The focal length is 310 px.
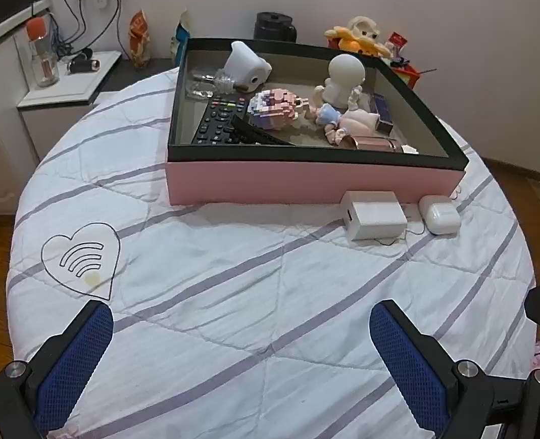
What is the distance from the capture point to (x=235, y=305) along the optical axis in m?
0.199

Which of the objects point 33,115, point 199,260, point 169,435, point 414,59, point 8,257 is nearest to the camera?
point 169,435

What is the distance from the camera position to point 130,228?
22.1 centimetres

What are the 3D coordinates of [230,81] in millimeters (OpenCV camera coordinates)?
(-44, -162, 338)

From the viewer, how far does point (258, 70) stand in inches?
13.33

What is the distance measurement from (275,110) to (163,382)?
0.841 feet

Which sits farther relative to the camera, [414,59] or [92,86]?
[414,59]

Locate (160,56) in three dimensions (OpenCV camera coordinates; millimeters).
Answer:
(-429, -659, 1080)

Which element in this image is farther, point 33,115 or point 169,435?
point 33,115

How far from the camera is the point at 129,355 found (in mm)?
164

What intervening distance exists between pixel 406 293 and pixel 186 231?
0.585ft

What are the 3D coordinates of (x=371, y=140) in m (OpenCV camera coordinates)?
(0.091, -0.069, 0.260)

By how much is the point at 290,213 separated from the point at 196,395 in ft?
0.519

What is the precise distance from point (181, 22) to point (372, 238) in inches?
38.69

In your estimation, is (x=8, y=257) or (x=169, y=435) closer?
(x=169, y=435)

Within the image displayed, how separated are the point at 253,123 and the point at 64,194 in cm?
19.9

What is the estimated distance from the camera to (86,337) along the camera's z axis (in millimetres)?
81

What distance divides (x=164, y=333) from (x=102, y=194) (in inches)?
5.22

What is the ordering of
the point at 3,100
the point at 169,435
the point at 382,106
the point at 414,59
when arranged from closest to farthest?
the point at 169,435, the point at 382,106, the point at 3,100, the point at 414,59

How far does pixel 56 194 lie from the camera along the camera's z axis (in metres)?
0.225

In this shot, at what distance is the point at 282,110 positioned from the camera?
0.973 feet

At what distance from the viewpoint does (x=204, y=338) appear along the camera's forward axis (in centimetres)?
18.1

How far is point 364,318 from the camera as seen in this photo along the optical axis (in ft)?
0.678
